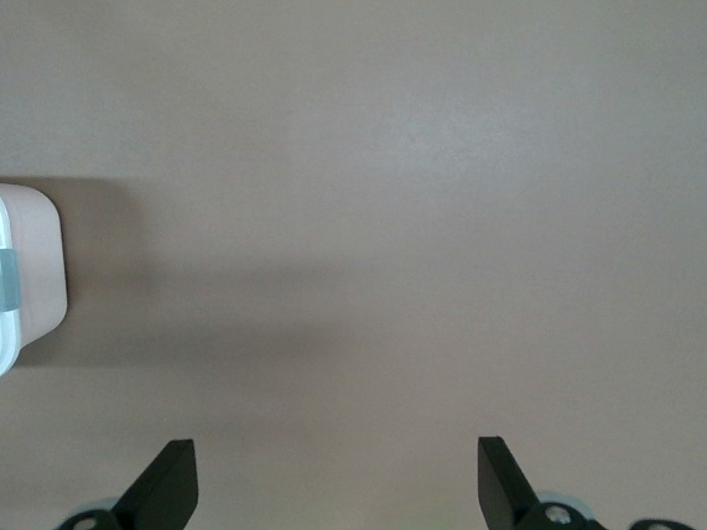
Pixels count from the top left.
Query: How far is the spot at pixel <503, 362> from the box seen at <26, 282>?
Result: Somewhere around 590 mm.
Query: distance the spot at pixel <378, 446> and the spot at pixel <661, 84>
Result: My estimate is 603 mm.
Query: Can you estimate how far the spot at pixel <318, 61> is from the spot at pixel <161, 305>?
Result: Around 377 mm.
Query: please estimate depth for the box seen at <26, 282>
Result: Roughly 542 mm from the viewpoint.
Query: Taking depth into account, what's the distance between the spot at pixel <36, 297> and the spot at pixel <540, 284>?
Result: Roughly 622 mm in a straight line.
Query: Compute the depth of the spot at pixel <36, 297> in camera coordinates.
Result: The depth is 567 mm.
Query: Would the spot at pixel <378, 446> be more than 1000 mm from the camera in this shot? (Y/N)
Result: N
